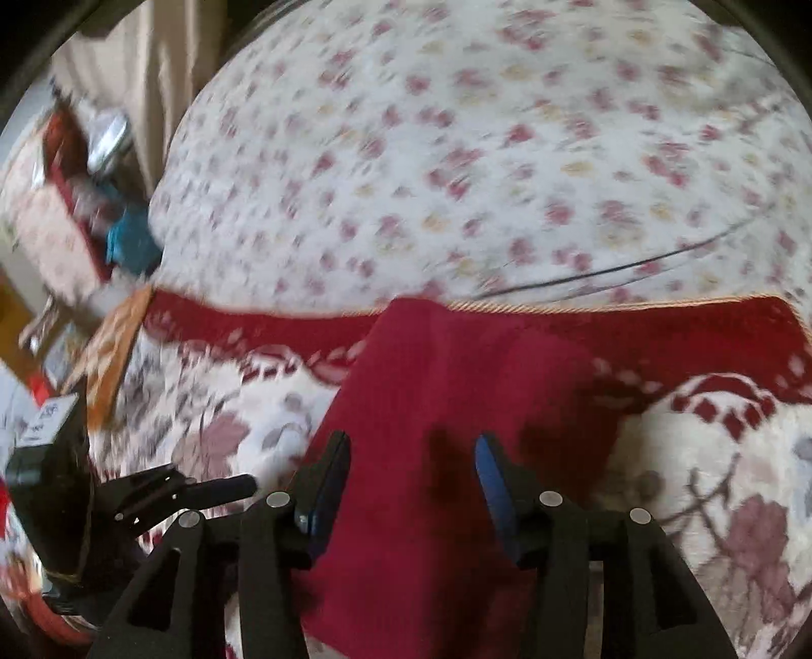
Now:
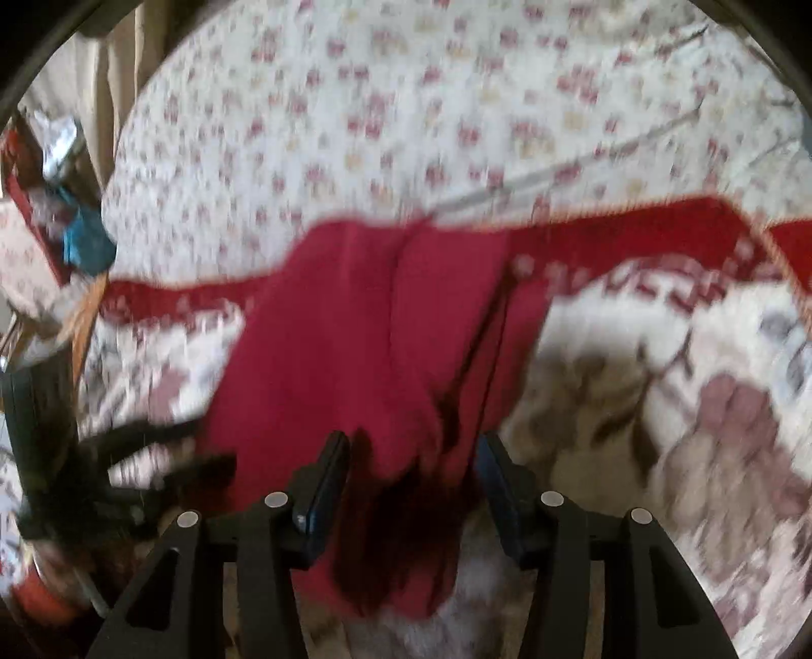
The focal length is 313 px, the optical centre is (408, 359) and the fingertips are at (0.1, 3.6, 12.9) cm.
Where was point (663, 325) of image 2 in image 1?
[715, 447]
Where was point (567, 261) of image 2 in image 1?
[638, 365]
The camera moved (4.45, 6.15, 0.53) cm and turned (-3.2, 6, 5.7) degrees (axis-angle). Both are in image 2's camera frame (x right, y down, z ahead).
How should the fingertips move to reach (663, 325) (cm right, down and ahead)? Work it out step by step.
Same point in image 1: (715, 447)
Lens distortion: too large to triangulate
Estimated depth: about 16.6 cm
Right of the camera: about 18.1 cm
Down from the camera: about -2.5 cm
From the fingertips = (right, down, depth) - fingertips = (18.1, -2.5, 16.6) - (0.1, 3.6, 12.9) = (18.0, -6.1, 3.7) cm
Between the fingers? no
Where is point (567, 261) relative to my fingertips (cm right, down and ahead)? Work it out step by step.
Same point in image 1: (638, 365)
Lens distortion: too large to triangulate
Estimated depth: about 25.6 cm
Right of the camera: about 14.9 cm
Down from the camera: about -9.2 cm
From the fingertips = (right, down, depth) - fingertips = (14.9, -9.2, 25.6) - (0.1, 3.6, 12.9) = (14.8, -12.8, 12.7) cm
Between the fingers? no
